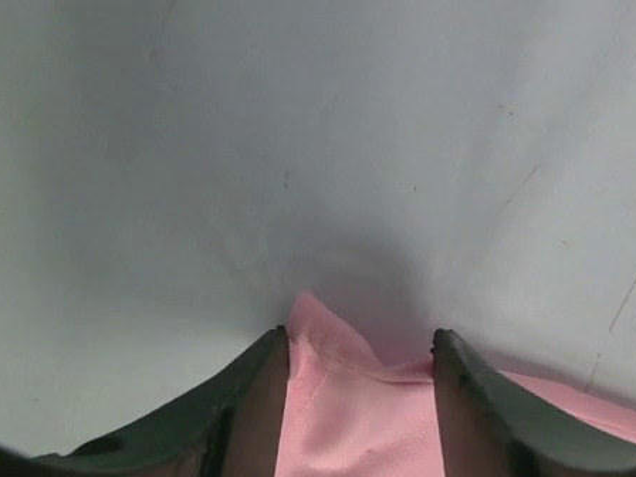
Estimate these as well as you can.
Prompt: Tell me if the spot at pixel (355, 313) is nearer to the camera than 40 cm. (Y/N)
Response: Y

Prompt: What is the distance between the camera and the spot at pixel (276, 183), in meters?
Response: 0.140 m

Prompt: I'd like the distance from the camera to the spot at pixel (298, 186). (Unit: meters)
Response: 0.141 m

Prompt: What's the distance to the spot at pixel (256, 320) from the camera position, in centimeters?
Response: 15.5 cm

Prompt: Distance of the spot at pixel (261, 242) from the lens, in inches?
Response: 5.7 in

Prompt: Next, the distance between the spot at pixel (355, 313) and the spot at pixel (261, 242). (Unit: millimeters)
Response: 34 mm

